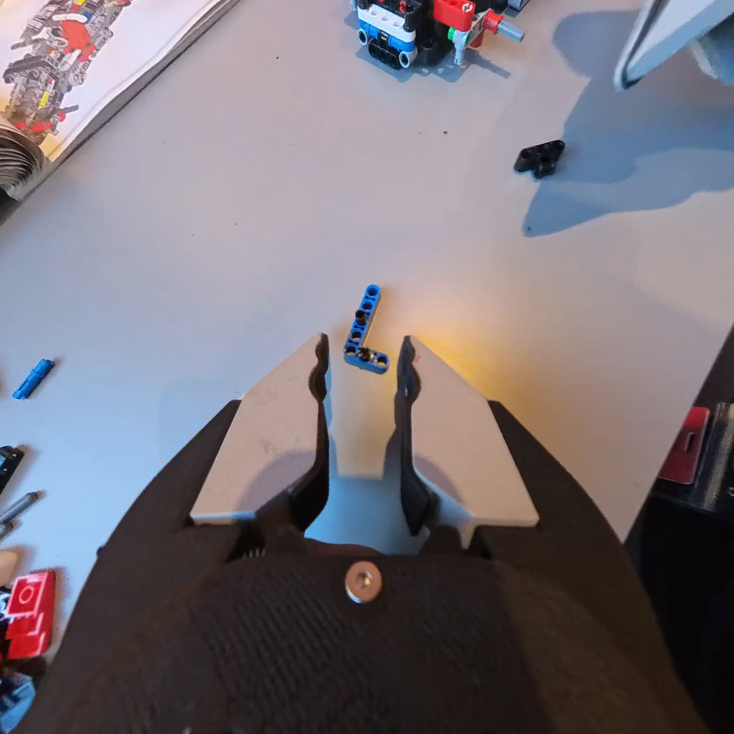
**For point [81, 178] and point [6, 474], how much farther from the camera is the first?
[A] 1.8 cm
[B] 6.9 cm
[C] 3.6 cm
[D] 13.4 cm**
[C]

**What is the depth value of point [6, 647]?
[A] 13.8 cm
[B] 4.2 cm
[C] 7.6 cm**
[A]

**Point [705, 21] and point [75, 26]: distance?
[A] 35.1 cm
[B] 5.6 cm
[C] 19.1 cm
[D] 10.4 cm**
[A]

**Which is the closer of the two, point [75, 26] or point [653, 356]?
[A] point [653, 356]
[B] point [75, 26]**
[A]

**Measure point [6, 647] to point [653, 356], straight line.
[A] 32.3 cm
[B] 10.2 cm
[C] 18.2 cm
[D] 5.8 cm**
[A]

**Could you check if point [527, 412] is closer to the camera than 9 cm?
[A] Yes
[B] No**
[B]

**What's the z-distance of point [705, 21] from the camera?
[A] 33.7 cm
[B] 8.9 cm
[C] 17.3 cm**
[B]

